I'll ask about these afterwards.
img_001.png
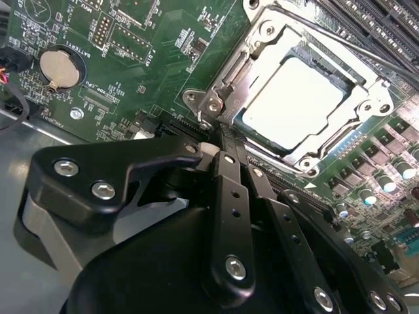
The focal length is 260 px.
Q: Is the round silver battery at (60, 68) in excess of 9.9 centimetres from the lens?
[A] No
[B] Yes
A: [B]
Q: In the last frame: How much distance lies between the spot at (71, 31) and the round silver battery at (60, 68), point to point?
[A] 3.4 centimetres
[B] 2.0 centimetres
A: [B]
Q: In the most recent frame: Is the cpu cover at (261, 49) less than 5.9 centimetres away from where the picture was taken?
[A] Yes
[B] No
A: [B]
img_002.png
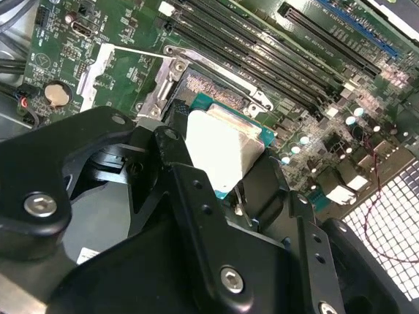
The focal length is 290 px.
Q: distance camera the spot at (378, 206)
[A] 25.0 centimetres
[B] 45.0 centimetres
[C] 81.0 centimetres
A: [A]
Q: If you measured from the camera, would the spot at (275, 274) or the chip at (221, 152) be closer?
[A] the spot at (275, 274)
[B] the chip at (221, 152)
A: [A]
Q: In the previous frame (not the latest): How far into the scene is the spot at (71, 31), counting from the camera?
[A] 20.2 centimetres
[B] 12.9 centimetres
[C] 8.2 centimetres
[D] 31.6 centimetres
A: [B]
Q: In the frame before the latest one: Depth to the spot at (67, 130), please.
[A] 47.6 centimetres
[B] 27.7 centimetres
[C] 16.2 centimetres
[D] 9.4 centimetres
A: [C]
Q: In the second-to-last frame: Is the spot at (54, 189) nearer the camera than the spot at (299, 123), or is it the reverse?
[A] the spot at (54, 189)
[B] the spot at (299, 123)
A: [A]
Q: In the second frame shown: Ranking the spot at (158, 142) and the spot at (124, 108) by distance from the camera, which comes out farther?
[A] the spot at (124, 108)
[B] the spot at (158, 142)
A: [A]
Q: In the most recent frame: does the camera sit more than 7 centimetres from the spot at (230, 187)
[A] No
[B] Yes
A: [B]
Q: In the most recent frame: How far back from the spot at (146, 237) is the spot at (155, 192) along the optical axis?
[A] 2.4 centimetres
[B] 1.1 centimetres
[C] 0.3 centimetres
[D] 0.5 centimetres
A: [A]
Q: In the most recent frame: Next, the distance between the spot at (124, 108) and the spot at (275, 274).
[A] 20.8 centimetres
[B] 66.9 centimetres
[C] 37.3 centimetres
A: [A]
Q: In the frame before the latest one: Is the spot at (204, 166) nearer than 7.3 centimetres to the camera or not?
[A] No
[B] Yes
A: [A]
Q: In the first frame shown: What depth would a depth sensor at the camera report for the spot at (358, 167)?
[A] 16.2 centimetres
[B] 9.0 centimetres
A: [A]
